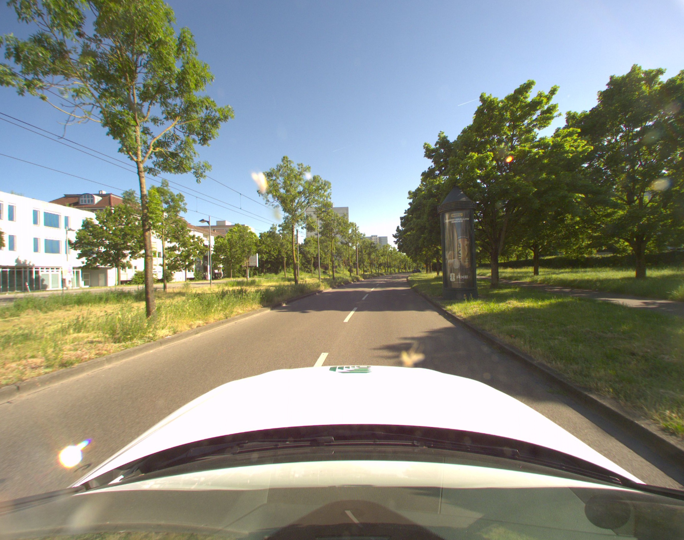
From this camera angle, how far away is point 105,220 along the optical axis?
2958cm

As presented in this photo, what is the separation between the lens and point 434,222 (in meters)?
15.4

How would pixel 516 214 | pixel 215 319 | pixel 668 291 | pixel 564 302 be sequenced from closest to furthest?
pixel 215 319, pixel 564 302, pixel 668 291, pixel 516 214

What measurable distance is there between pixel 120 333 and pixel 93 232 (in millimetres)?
32938

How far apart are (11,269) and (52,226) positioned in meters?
6.32

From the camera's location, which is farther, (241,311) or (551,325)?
(241,311)

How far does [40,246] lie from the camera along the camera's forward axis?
1229 inches

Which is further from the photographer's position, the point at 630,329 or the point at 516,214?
the point at 516,214

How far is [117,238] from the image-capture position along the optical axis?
28815 millimetres

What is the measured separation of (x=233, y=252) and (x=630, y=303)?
2004 inches

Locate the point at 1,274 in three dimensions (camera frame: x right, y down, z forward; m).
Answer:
(-37.75, 0.69, 28.02)

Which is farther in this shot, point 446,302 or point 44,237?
point 44,237

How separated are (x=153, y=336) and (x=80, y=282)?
45.6m

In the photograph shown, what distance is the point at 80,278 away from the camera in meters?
36.2

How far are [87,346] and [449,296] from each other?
11.4 metres

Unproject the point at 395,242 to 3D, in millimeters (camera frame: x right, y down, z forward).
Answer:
(9000, -4818, 47642)

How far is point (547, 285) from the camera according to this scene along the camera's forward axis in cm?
1625

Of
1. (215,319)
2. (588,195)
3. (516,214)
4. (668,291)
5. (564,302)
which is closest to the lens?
(215,319)

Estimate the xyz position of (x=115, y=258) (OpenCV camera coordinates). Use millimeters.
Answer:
(-27221, -1130, 30085)

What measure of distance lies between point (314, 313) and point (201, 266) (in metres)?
69.5

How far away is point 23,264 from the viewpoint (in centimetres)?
2948

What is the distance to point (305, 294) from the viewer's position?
49.3ft

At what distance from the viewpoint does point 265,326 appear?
716 cm
